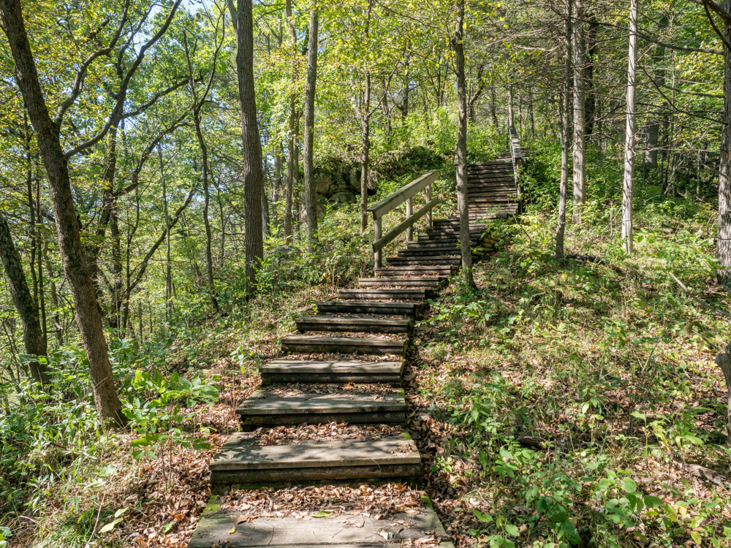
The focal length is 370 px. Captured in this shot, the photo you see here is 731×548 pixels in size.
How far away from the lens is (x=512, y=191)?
36.0 ft

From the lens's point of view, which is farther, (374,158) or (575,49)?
(374,158)

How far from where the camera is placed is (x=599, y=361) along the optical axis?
13.3 feet

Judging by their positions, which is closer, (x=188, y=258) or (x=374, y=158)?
(x=374, y=158)

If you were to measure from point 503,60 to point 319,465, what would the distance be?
7066 mm

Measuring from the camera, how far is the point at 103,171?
11047mm

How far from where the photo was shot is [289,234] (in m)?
12.5

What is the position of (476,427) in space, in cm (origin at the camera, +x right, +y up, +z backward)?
(101, -139, -333)

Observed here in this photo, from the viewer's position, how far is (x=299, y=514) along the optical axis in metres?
2.71

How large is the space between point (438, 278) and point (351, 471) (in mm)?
4178

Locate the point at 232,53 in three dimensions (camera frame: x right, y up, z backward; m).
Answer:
(-5.33, 8.81, -14.63)

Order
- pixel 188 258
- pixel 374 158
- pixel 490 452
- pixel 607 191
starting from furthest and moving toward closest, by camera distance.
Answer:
pixel 188 258, pixel 374 158, pixel 607 191, pixel 490 452

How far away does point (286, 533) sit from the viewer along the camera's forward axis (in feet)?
8.30

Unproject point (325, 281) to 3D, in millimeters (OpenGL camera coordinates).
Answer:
(-823, -159, -7559)

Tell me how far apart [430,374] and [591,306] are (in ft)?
9.03

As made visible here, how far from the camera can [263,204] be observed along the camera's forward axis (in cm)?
1358

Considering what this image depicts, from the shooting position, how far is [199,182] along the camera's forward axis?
15375mm

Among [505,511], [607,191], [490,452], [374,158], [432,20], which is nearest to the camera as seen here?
[505,511]

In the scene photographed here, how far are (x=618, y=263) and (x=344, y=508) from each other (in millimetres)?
6262

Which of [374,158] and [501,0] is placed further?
[374,158]

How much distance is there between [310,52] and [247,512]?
8646 mm

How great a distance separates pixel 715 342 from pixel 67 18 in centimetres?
1118

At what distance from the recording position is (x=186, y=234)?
1838 cm
